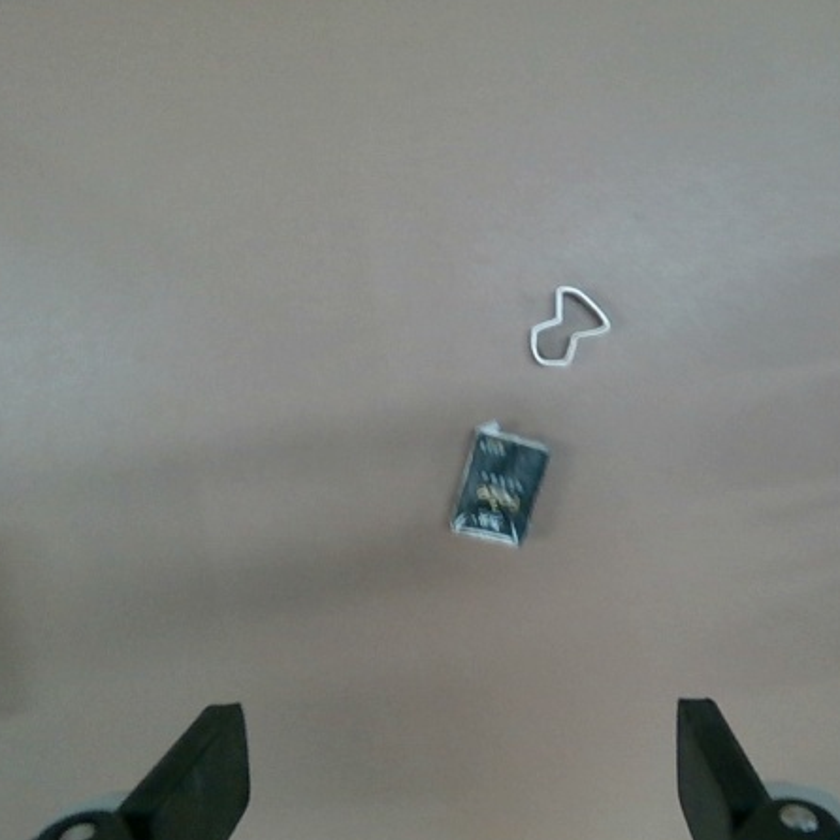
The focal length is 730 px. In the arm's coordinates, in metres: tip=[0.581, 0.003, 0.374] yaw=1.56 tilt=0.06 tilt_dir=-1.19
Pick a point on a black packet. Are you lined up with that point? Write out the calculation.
Black packet: pixel (503, 469)
Spot straight below the gripper: (518, 463)
Error right in the image ≈ -0.011 m
Error up in the image ≈ -0.005 m
Image right, in the arm's axes = (cos(yaw), sin(yaw)) = (cos(1.56), sin(1.56)) = (0.011, 1.000)
Image up, in the arm's axes = (-sin(yaw), cos(yaw)) = (-1.000, 0.011)
Move = error right * image right + error up * image up = -0.011 * (0.011, 1.000) + (-0.005) * (-1.000, 0.011) = (0.005, -0.011) m
New position = tip + move = (0.581, 0.003) + (0.005, -0.011) = (0.586, -0.008) m
Length of the move = sqrt(0.005^2 + (-0.011)^2) = 0.012 m
Lined up (within 0.02 m)? 0.012 < 0.02, so yes
